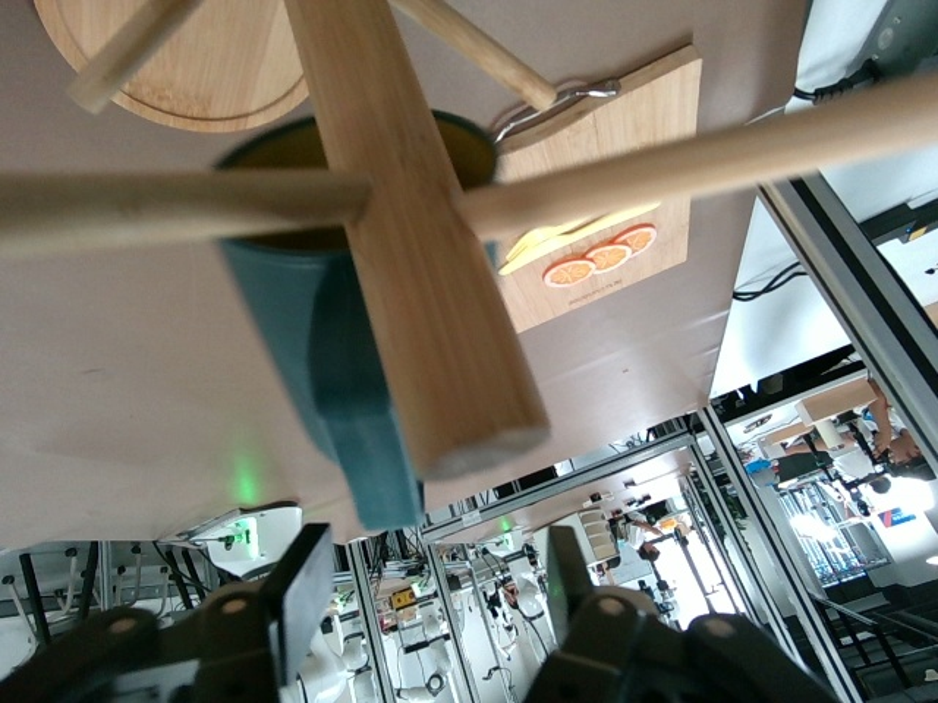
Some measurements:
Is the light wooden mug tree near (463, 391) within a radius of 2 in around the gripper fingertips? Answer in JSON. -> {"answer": false}
